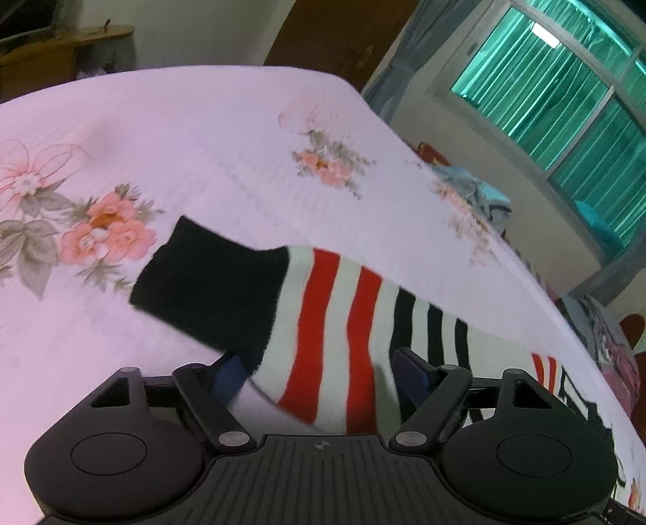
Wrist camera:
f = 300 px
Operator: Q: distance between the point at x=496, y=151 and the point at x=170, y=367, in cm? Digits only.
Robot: 189.8
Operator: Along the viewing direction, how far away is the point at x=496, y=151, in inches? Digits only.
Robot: 57.2
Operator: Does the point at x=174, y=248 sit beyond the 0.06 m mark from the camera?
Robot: yes
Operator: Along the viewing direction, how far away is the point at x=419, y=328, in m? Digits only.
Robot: 0.200
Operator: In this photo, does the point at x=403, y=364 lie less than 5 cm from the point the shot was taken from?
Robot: no
